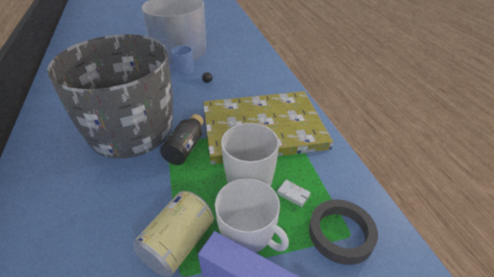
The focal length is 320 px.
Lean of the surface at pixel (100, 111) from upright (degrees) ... 1°
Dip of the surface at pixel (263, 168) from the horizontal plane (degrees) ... 88°
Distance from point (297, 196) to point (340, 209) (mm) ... 75 mm
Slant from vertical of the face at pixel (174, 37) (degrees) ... 1°
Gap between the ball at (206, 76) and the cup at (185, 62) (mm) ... 59 mm
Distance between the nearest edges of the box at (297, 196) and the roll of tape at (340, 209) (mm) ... 25 mm
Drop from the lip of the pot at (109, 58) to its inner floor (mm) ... 183 mm
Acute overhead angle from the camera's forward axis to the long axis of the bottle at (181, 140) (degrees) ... 18°
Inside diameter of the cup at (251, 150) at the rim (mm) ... 94 mm
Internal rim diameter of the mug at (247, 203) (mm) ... 94 mm
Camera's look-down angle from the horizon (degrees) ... 43°
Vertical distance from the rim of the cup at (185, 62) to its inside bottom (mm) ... 62 mm
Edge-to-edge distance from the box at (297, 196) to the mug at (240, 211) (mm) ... 53 mm
